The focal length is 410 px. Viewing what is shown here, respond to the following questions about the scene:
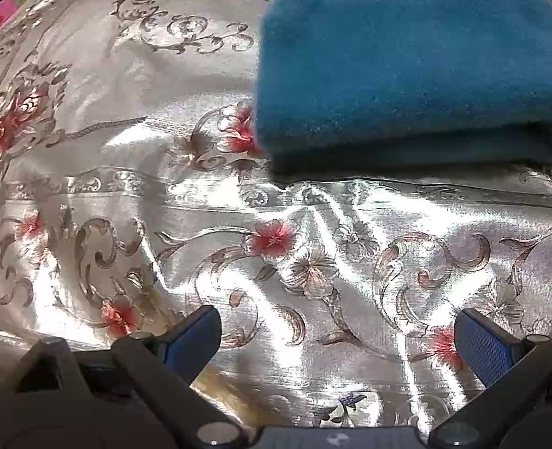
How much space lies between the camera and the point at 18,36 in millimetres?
423

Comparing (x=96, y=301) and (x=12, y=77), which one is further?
(x=12, y=77)

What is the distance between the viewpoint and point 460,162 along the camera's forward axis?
210 mm

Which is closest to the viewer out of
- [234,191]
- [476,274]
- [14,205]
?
[476,274]

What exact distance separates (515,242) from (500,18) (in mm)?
138

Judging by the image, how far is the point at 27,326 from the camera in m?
0.212

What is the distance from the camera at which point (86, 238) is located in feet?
0.735

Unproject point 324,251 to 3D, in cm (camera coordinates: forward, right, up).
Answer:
(19.9, 2.4, -1.3)

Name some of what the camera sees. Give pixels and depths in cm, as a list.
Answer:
- folded teal fleece cloth (417, 51): 19.9 cm
- shiny floral bedcover (62, 187): 24.8 cm

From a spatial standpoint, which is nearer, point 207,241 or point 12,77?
point 207,241

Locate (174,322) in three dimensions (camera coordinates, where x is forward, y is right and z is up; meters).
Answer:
(0.192, -0.050, -0.047)

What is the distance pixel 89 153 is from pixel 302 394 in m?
0.207

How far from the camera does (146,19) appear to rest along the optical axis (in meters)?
0.344

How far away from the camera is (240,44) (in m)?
0.307

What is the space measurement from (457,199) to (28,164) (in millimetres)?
301

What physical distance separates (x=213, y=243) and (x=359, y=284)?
7.6cm

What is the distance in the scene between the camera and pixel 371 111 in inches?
7.56

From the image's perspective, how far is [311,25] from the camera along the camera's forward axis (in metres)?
0.225
